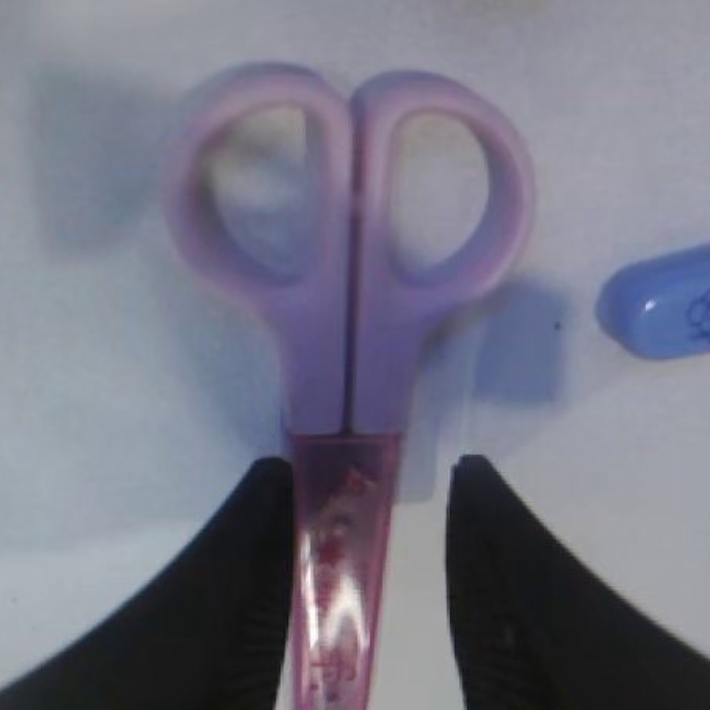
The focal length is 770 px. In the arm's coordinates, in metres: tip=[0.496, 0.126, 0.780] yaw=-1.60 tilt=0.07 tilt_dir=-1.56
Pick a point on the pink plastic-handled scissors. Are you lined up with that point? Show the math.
Pink plastic-handled scissors: at (351, 322)
Spot straight below the gripper: (370, 502)
Gap right in the picture ≈ -0.004 m
Gap up in the picture ≈ 0.031 m
Picture right, in the arm's axes = (cos(yaw), sin(yaw)) = (cos(-1.60), sin(-1.60)) = (-0.029, -1.000)
Picture up, in the arm's axes = (-sin(yaw), cos(yaw)) = (1.000, -0.029)
Move = gap right × picture right + gap up × picture up = -0.004 × (-0.029, -1.000) + 0.031 × (1.000, -0.029) = (0.031, 0.003) m
Target = tip + move = (0.496, 0.126) + (0.031, 0.003) = (0.527, 0.129) m
Length of the move = √(0.031² + 0.003²) = 0.031 m
Lined up (within 0.02 m)? 0.031 ≥ 0.02, so no
